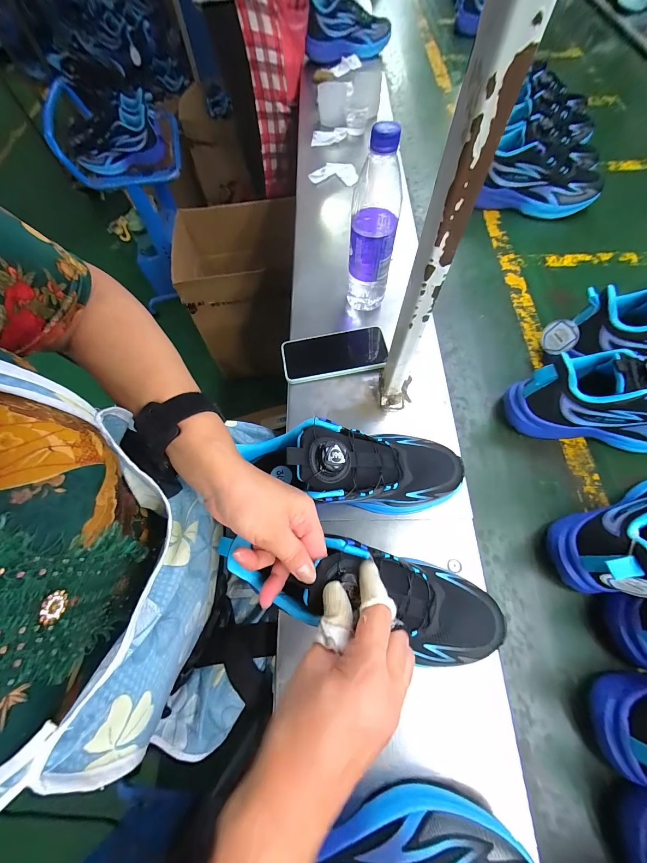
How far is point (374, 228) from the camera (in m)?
0.396
